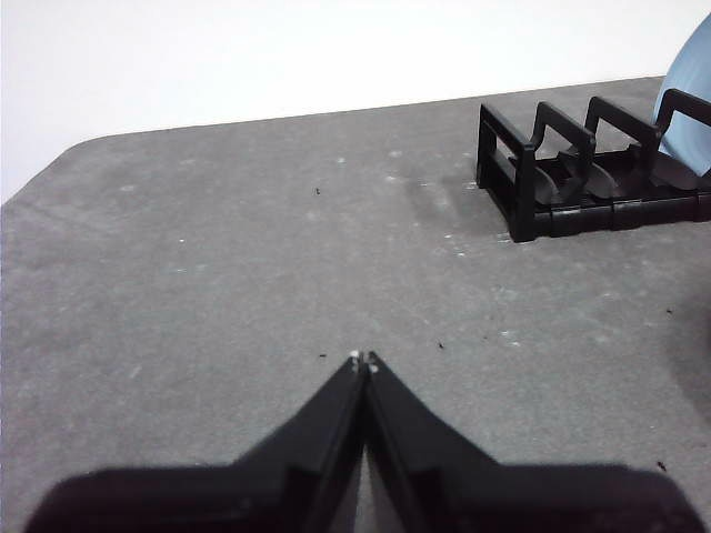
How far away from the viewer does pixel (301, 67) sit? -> 71.5 cm.
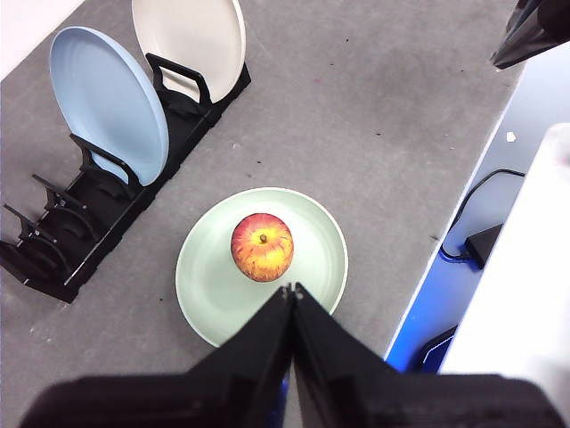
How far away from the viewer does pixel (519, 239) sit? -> 44.8 cm.
